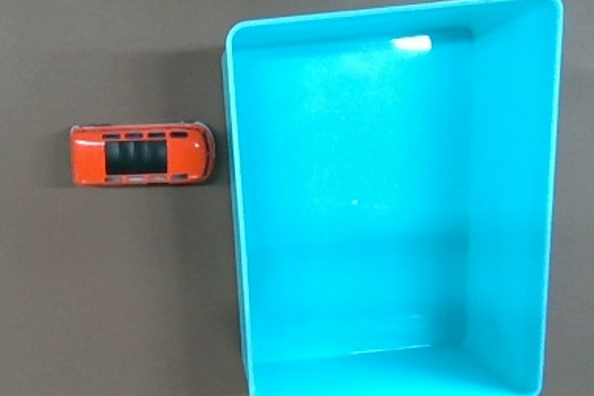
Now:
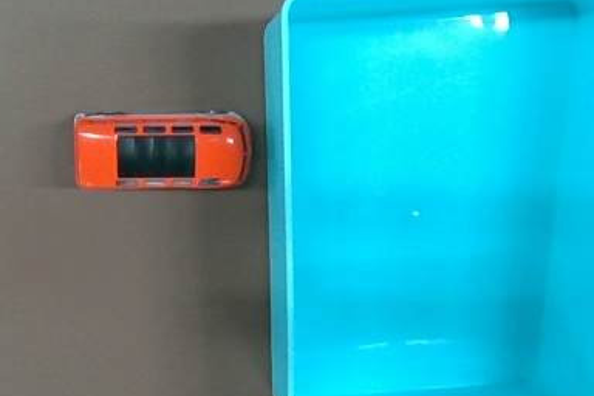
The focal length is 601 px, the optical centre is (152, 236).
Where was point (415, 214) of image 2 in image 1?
[354, 203]
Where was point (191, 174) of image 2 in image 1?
[164, 170]
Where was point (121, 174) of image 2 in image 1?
[108, 172]
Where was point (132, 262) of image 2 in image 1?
[120, 248]
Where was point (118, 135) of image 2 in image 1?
[105, 141]
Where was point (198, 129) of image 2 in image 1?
[169, 134]
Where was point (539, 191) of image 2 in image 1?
[455, 181]
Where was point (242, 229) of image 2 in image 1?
[210, 219]
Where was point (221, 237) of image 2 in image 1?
[194, 226]
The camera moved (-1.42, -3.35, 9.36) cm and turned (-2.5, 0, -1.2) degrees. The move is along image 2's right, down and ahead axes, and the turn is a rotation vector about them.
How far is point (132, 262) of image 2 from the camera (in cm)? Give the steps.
In image 1: (120, 248)
Lens distortion: small
Corrected for the turn = (120, 248) rotated by (2.5, 0, 1.2) degrees = (120, 221)
Parallax in y = 221 − 262 = -41 px
Pixels from centre = 221 − 236 = -15 px
Depth = (focal length × move down − pixels from centre × move ahead) ÷ parallax = (601 × (-3.35) − (-15) × 9.36) ÷ (-41) = (-2013.35 − (-140.4)) ÷ (-41) = -1872.95 ÷ (-41) = 45.7 cm
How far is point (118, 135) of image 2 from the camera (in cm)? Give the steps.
In image 1: (105, 141)
Lens distortion: small
Corrected for the turn = (105, 141) rotated by (2.5, 0, 1.2) degrees = (107, 113)
Parallax in y = 113 − 135 = -22 px
Pixels from centre = 113 − 236 = -123 px
Depth = (focal length × move down − pixels from centre × move ahead) ÷ parallax = (601 × (-3.35) − (-123) × 9.36) ÷ (-22) = (-2013.35 − (-1151.28)) ÷ (-22) = -862.07 ÷ (-22) = 39.2 cm
